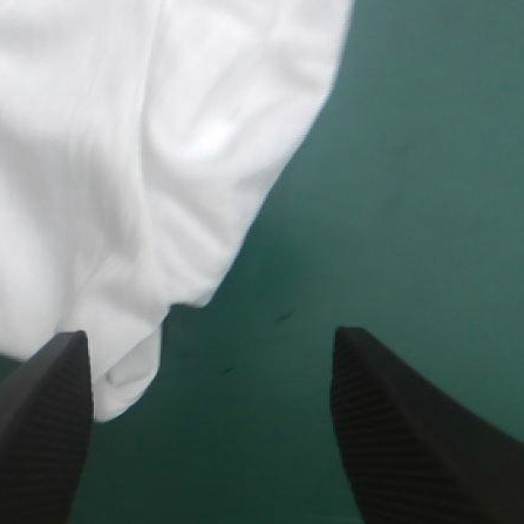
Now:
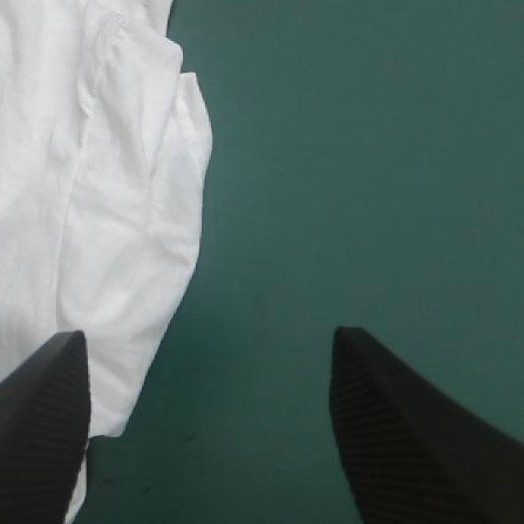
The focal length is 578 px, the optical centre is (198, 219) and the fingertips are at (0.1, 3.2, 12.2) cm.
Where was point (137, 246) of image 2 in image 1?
[252, 58]
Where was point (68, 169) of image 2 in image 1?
out of view
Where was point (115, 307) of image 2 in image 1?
[217, 141]
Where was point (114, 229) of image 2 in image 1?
[224, 28]
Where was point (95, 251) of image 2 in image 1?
[197, 57]
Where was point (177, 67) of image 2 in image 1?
out of view
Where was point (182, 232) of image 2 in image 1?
[315, 44]
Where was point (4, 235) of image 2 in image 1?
[78, 22]
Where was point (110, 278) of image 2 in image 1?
[213, 100]
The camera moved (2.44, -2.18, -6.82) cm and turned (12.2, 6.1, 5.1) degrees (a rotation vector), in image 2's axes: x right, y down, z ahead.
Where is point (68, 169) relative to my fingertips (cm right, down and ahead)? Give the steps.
Same point in image 1: out of view, so can't triangulate
Depth by eye ≈ 30.1 cm
Right of the camera = (x - centre x) * depth / focal length = (68 - 198) * 30.1 / 578 = -6.8 cm
Down from the camera = (y - centre y) * depth / focal length = (169 - 219) * 30.1 / 578 = -2.6 cm
Offset = (right, down, depth) - fingertips = (-6.8, -2.6, 30.1) - (0.1, 3.2, 12.2) = (-6.9, -5.8, 17.9) cm
Between the fingers? no
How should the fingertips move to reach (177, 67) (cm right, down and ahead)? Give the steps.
Same point in image 1: out of view, so can't triangulate
Depth by eye ≈ 31.1 cm
Right of the camera = (x - centre x) * depth / focal length = (177 - 198) * 31.1 / 578 = -1.1 cm
Down from the camera = (y - centre y) * depth / focal length = (67 - 219) * 31.1 / 578 = -8.2 cm
Offset = (right, down, depth) - fingertips = (-1.1, -8.2, 31.1) - (0.1, 3.2, 12.2) = (-1.2, -11.4, 18.9) cm
Between the fingers? no
